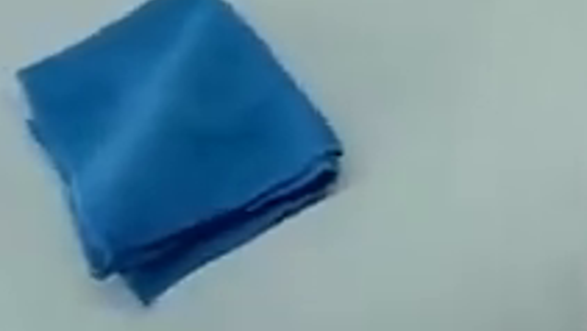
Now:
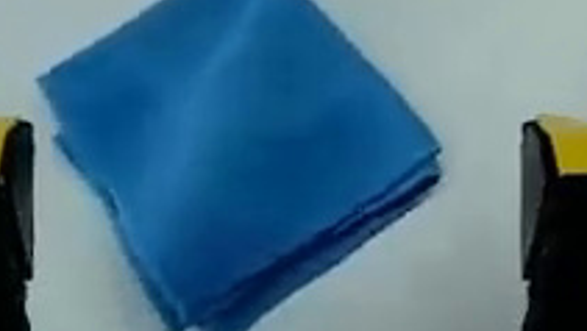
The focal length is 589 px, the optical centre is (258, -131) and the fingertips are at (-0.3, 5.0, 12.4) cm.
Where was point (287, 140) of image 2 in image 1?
[212, 134]
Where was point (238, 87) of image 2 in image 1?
[176, 89]
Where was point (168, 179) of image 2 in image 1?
[113, 158]
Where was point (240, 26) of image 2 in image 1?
[183, 42]
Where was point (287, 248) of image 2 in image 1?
[203, 218]
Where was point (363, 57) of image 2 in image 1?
[284, 70]
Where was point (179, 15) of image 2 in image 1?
[132, 31]
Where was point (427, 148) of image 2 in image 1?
[326, 147]
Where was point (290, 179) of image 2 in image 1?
[210, 165]
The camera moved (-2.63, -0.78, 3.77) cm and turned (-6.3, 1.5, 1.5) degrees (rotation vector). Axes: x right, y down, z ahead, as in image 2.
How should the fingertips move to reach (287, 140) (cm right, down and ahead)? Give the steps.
Same point in image 1: (212, 134)
Lens distortion: too large to triangulate
Depth by eye ≈ 15.2 cm
Right of the camera ≈ 0.8 cm
Down from the camera ≈ 7.5 cm
From the fingertips = (right, down, depth) - fingertips = (0.8, 7.5, 15.2) - (-0.3, 5.0, 12.4) = (1.1, 2.5, 2.8) cm
Would the fingertips close on that exact spot? no
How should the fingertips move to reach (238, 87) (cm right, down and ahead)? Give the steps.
Same point in image 1: (176, 89)
Lens distortion: significant, but it mostly cancels in the depth
Without the rotation = (176, 89) rotated by (6.3, -1.5, -1.5) degrees = (168, 21)
Disparity in x = 168 - 238 = -70 px
Pixels from centre = 168 - 258 = -90 px
Depth = (focal length × move right - pixels from centre × move ahead) / disparity = (589 × (-2.63) - (-90) × 3.77) / (-70) = (-1549.07 - (-339.3)) / (-70) = -1209.77 / (-70) = 17.3 cm
Right of the camera ≈ -0.6 cm
Down from the camera ≈ 6.7 cm
From the fingertips = (right, down, depth) - fingertips = (-0.6, 6.7, 17.3) - (-0.3, 5.0, 12.4) = (-0.3, 1.7, 4.9) cm
Would the fingertips close on that exact spot? no
